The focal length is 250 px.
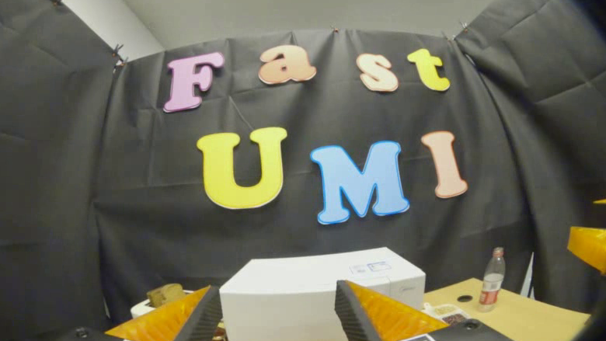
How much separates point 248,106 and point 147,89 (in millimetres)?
557

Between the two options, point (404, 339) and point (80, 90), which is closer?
point (404, 339)

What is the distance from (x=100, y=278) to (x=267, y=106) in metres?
1.102

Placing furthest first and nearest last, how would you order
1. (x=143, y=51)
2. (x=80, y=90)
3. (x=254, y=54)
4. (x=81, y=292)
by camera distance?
(x=143, y=51) → (x=254, y=54) → (x=80, y=90) → (x=81, y=292)

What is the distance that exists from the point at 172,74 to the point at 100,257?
3.458ft

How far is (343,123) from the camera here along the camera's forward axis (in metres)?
1.015

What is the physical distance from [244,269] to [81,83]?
3.723 ft

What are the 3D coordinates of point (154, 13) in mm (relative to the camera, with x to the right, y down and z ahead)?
(-1577, -2053, 1880)

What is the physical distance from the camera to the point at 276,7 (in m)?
2.057

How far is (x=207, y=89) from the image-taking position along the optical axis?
3.415 ft

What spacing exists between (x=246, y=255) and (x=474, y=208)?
0.980 meters

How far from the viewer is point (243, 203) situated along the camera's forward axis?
2.924 ft

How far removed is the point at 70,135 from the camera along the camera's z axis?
648 mm

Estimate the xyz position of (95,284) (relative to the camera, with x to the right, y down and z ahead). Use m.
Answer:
(-0.791, 0.511, 0.608)

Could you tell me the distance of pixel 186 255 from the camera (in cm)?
81.4

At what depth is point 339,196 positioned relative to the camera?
0.932 metres

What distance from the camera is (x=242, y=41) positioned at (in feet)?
3.817

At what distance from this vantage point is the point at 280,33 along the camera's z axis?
117.1 centimetres

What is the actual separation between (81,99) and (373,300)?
1.249 m

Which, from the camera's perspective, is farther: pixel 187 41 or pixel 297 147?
pixel 187 41

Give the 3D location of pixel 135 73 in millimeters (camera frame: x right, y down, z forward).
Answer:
(-886, -616, 1025)

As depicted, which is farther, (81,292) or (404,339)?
(81,292)

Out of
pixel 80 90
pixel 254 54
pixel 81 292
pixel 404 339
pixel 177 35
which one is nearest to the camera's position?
pixel 404 339
